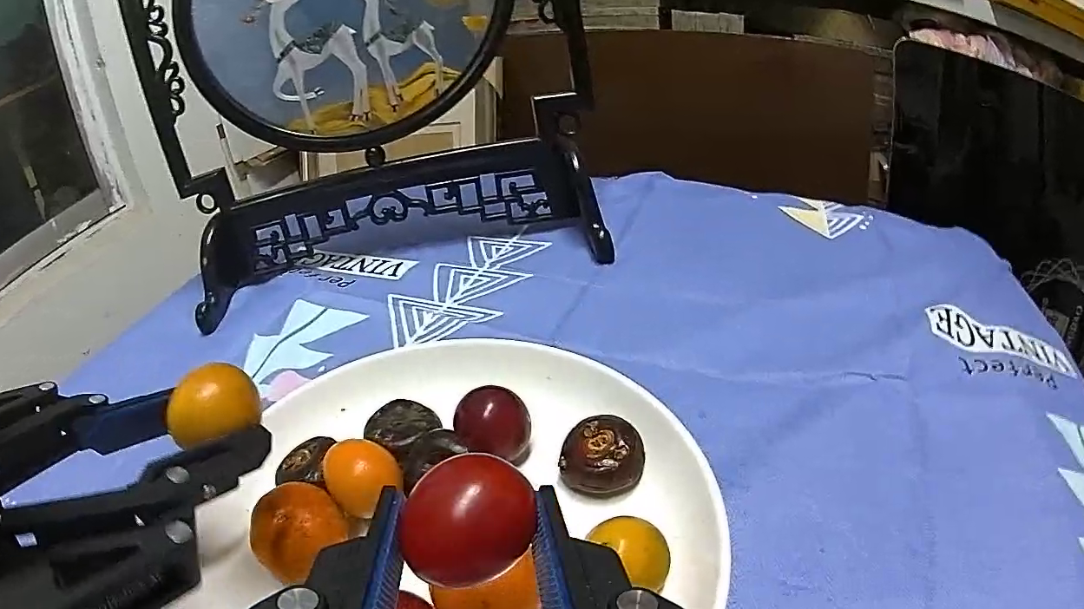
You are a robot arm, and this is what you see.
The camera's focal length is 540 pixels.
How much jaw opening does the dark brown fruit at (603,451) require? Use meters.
Around 0.040 meters
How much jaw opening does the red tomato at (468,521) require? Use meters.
Around 0.031 meters
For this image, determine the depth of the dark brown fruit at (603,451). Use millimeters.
Around 240 millimeters
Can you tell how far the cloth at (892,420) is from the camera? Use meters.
Around 0.239 meters
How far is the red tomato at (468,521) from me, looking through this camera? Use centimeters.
Around 10.5 centimeters
